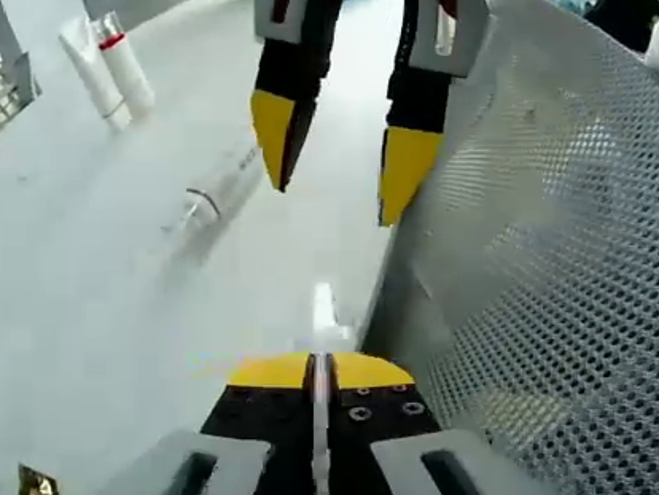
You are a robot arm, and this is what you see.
Query: Guess how far the spot at pixel (392,54) is from the lens. [centimeters] No need to be exact.
Result: 40
Query: What's the range from the camera to the spot at pixel (86,387) in centimeters? No need to be exact.
Result: 19
Query: Depth to the spot at pixel (355,144), please. [centimeters] No need to be exact.
Result: 30
Query: What is the Euclidean distance between the spot at pixel (156,21) and the spot at pixel (355,144) in centimeters? No need to be exact.
Result: 119
Query: What's the camera depth reading for the spot at pixel (317,158) in centimeters? No need to be exact.
Result: 29
